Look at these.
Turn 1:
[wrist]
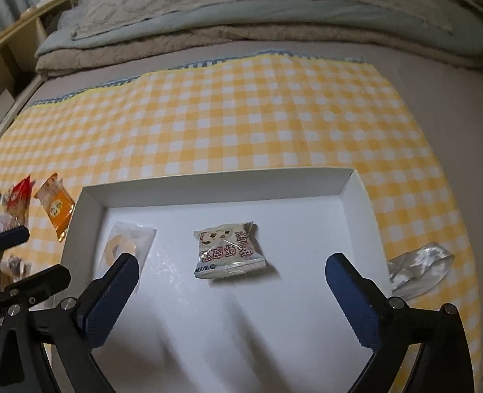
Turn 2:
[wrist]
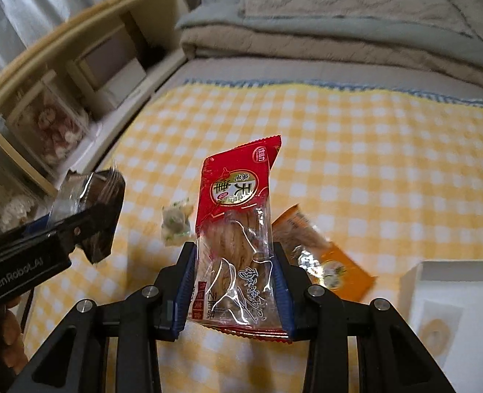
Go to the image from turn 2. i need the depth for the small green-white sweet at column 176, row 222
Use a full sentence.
Seen from the camera, the small green-white sweet at column 176, row 222 lies at a depth of 26 cm.
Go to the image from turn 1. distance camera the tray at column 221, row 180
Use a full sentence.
The camera's distance to the tray at column 221, row 180 comes out to 22 cm.
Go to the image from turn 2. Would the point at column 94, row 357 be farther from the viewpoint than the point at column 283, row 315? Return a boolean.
false
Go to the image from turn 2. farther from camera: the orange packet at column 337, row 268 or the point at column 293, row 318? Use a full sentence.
Ranking the orange packet at column 337, row 268 and the point at column 293, row 318 by depth, the farther comes out as the orange packet at column 337, row 268.
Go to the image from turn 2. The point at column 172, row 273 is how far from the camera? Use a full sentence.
The point at column 172, row 273 has a depth from the camera of 9 cm.
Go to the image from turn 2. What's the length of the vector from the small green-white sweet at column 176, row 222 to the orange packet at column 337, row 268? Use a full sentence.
The distance separating the small green-white sweet at column 176, row 222 and the orange packet at column 337, row 268 is roughly 18 cm.
